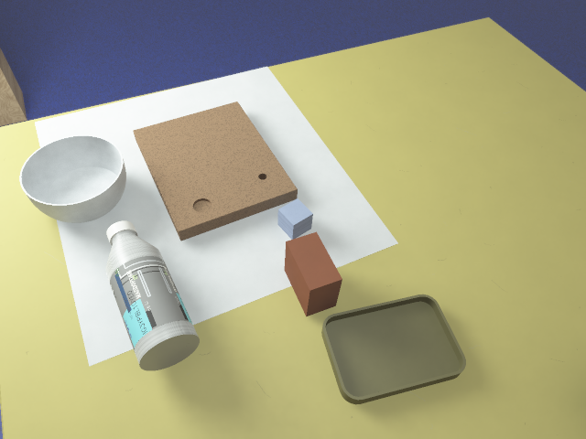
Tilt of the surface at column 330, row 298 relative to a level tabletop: 90°
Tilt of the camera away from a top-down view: 38°
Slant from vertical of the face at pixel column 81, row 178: 90°
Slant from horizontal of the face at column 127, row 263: 11°
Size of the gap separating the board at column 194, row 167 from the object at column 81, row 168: 0.029 m
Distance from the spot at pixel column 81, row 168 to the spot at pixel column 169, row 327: 0.298 m
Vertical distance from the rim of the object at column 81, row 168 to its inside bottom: 0.045 m
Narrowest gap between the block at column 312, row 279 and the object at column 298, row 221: 0.035 m
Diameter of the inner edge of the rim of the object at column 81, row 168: 0.111 m
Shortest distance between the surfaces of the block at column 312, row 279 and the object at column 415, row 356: 0.013 m
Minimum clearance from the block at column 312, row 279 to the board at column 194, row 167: 0.088 m
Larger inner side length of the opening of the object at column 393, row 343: 0.123 m
